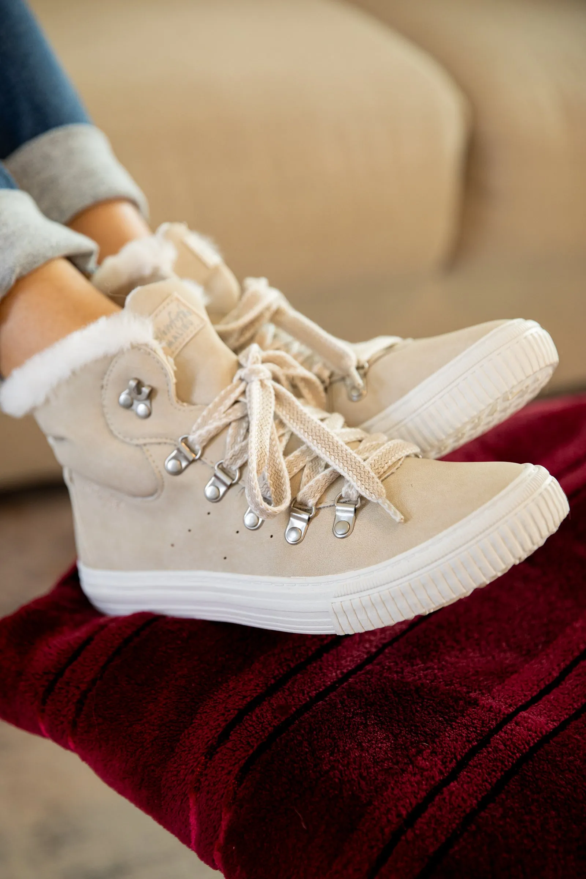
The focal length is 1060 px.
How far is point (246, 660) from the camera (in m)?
0.555
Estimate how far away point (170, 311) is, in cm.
56.5
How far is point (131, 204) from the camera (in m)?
0.675
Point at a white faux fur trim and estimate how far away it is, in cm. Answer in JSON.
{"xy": [136, 264], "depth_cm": 59.6}
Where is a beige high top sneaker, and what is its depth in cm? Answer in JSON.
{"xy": [361, 371], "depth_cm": 61.8}
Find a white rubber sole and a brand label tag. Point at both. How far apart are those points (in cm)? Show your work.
White rubber sole: at (363, 587), depth ≈ 51.6 cm
Brand label tag: at (175, 323), depth ≈ 56.5 cm
Offset in the image plane ≈ 16.5 cm
Depth offset = 56.5 − 51.6 = 4.9 cm
Total distance = √(offset in the image plane² + depth offset²) = √(16.5² + 4.9²) = 17.2 cm
